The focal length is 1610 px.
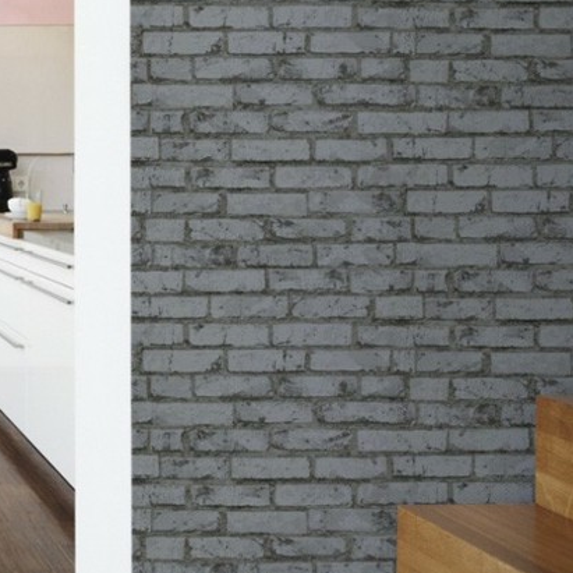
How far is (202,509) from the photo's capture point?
3164mm

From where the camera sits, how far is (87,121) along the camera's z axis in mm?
3396

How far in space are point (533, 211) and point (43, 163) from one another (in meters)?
6.80

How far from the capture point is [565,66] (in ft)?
10.4

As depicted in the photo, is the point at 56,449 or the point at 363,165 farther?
the point at 56,449

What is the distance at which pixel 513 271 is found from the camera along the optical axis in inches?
125

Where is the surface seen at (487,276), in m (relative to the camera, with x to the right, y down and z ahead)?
(0.39, -0.02, 3.18)

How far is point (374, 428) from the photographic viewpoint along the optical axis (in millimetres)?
3174

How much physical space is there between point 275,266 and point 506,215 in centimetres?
47

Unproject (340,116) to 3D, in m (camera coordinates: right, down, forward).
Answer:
(0.11, -0.33, 3.13)

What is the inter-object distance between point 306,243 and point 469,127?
1.28 ft

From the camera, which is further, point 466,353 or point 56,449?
point 56,449

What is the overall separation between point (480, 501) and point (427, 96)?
0.80m

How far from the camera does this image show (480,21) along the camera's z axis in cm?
314

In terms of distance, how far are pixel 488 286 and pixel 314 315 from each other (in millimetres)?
349

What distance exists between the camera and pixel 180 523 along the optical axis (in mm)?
3164

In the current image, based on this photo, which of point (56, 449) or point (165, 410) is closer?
point (165, 410)

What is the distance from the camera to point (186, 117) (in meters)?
3.11

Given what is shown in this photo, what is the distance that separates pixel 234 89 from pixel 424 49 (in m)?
0.38

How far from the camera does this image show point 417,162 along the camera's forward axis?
10.3 feet

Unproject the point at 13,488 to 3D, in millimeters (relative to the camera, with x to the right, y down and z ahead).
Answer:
(-1043, 771, 6144)
